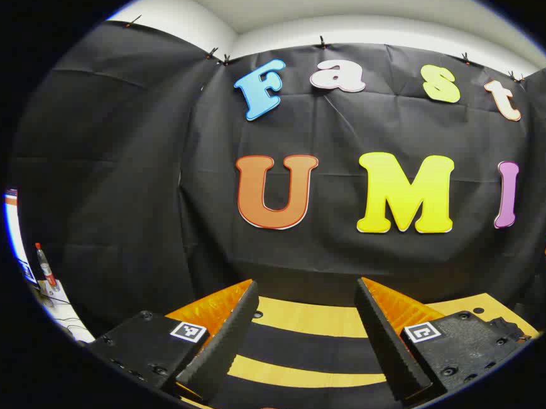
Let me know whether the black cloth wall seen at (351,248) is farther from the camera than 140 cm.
no
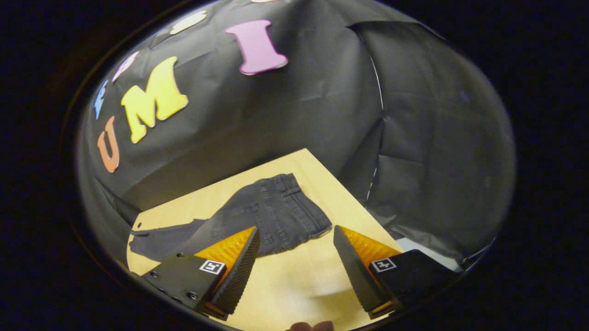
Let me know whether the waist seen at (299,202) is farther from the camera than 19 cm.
yes
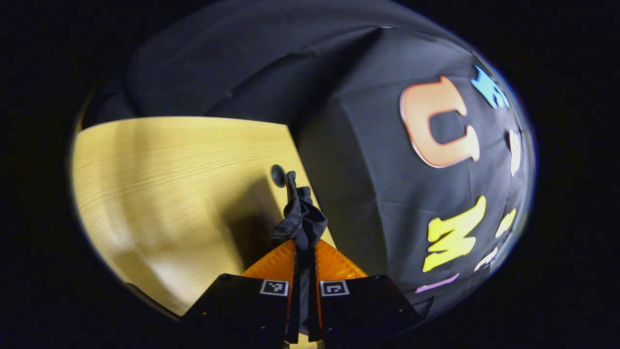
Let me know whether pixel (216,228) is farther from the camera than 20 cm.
no
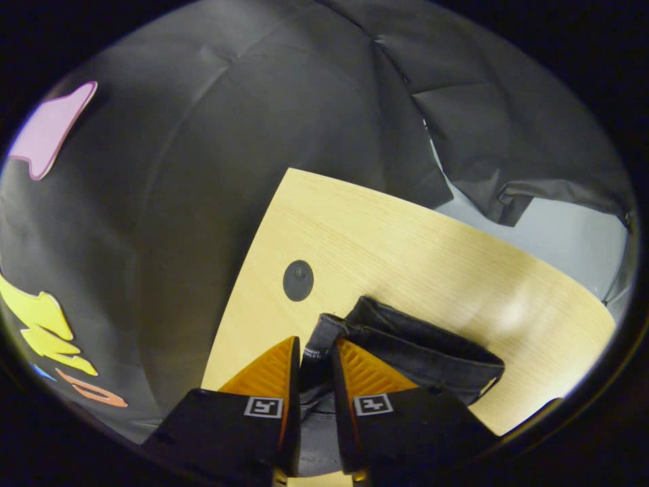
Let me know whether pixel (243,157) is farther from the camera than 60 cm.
no
